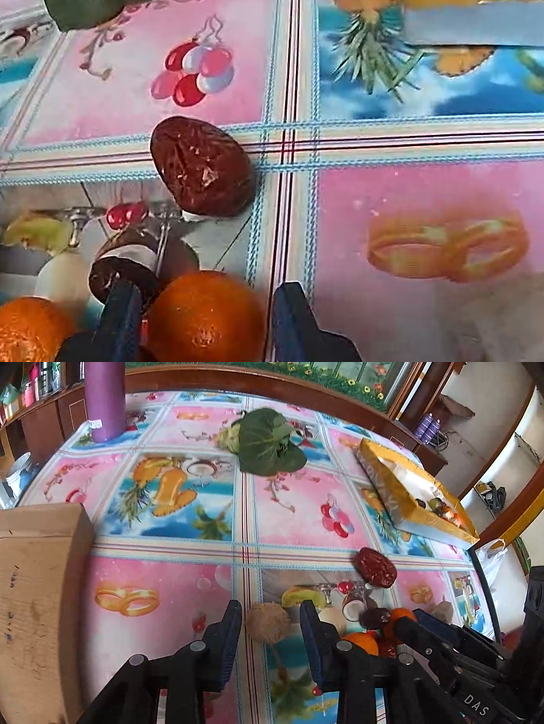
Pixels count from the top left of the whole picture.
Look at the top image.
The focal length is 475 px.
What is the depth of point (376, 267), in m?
0.138
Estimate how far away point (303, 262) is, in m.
0.147
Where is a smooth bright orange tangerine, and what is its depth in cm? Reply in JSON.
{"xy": [206, 325], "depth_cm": 12.0}
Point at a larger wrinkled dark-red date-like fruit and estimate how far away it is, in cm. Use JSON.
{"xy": [201, 170], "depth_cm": 15.2}
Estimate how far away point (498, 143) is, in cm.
14.7
